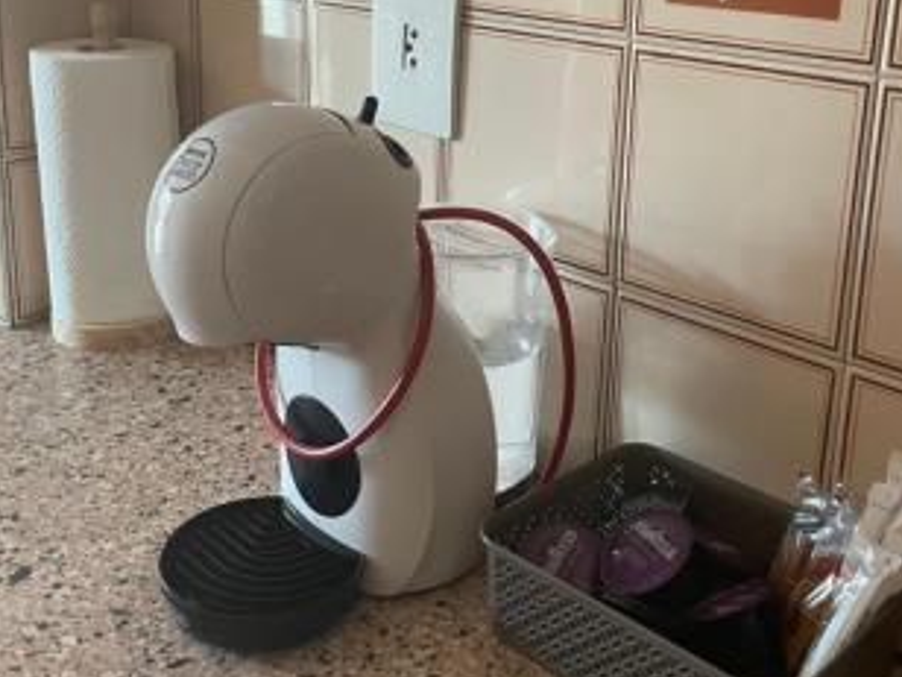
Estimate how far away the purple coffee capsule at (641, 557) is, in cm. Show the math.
Endpoints: (603, 551), (691, 551)
True size ≈ 4.8 cm
Size in pixels = 691 - 603 = 88 px
Focal length ≈ 1150 px
Depth = focal length · true size / size in pixels = 1150 · 4.8 / 88 = 62.7 cm
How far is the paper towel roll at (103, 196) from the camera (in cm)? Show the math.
Endpoints: (93, 41), (115, 340)
True size ≈ 26.2 cm
Size in pixels = √((115 - 93)² + (340 - 41)²) = 300 px
Depth = focal length · true size / size in pixels = 1150 · 26.2 / 300 = 100.4 cm
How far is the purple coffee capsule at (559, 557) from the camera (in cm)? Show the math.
Endpoints: (518, 551), (599, 551)
True size ≈ 4.6 cm
Size in pixels = 599 - 518 = 81 px
Depth = focal length · true size / size in pixels = 1150 · 4.6 / 81 = 65.3 cm
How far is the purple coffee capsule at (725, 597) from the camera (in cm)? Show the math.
Endpoints: (691, 617), (769, 586)
True size ≈ 4.4 cm
Size in pixels = √((769 - 691)² + (617 - 586)²) = 84 px
Depth = focal length · true size / size in pixels = 1150 · 4.4 / 84 = 60.2 cm
